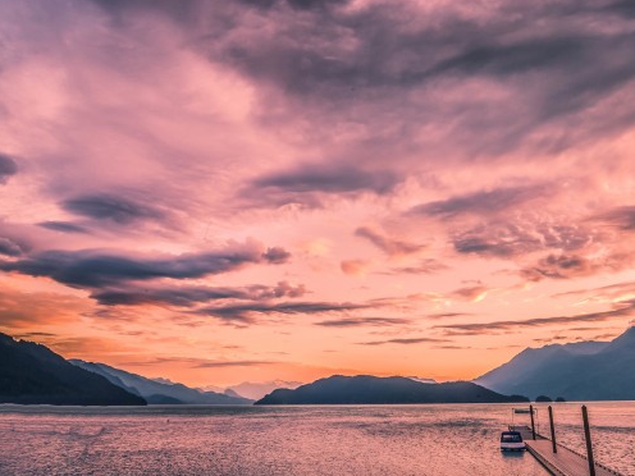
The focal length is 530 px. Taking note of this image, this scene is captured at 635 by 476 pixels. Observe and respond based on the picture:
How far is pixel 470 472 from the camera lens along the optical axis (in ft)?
156

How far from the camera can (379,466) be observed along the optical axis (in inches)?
2116

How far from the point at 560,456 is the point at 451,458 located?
40.5ft

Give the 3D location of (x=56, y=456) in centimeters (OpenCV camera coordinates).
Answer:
(-3309, 2823, 6867)

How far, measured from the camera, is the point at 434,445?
7648 cm

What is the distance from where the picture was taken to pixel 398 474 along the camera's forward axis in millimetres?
47460

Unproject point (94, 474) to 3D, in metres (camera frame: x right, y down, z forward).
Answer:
(-21.56, 23.18, 51.80)

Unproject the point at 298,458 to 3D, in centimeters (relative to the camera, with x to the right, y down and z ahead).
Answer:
(-214, 2725, 6344)

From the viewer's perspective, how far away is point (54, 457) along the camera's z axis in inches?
2642

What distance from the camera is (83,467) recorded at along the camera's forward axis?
56801mm

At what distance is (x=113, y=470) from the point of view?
2151 inches

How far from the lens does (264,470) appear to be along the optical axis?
53.5 meters

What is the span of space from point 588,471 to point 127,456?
5560 cm

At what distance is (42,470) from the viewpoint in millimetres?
54765

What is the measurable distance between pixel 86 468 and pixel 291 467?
21.3m
